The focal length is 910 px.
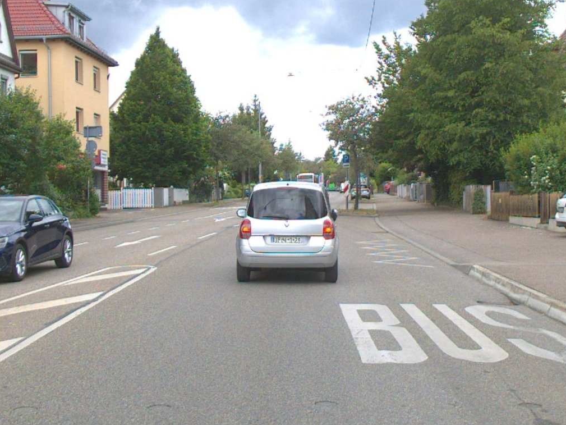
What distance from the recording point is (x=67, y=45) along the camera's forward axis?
50484mm

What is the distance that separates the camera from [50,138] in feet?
124

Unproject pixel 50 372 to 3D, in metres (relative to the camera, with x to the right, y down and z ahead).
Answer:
(-1.91, 1.25, 7.55)

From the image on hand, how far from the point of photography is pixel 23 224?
16023mm

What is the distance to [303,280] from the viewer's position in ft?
48.6

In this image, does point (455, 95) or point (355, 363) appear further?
point (455, 95)

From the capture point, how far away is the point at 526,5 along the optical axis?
4092 centimetres

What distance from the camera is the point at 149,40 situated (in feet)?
219

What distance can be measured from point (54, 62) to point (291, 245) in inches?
1536

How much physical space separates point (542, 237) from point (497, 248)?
3.10 meters

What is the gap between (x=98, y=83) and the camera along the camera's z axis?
57.1m

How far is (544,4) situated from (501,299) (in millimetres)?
30417

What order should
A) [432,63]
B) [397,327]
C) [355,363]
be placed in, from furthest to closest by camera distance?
[432,63], [397,327], [355,363]

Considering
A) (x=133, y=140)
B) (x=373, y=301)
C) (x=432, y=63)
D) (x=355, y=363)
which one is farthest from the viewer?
(x=133, y=140)

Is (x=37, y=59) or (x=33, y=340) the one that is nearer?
(x=33, y=340)

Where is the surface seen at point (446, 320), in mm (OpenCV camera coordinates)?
(1878, 1187, 10432)

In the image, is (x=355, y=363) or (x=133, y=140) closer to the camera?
(x=355, y=363)

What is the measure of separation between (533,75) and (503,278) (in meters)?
26.8

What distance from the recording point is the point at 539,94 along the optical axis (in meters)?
39.9

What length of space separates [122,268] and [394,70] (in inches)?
1226

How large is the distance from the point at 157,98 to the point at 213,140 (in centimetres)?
504

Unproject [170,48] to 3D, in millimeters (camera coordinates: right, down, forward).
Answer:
(-8844, -12269, 71022)

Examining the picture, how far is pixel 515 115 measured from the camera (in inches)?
1539
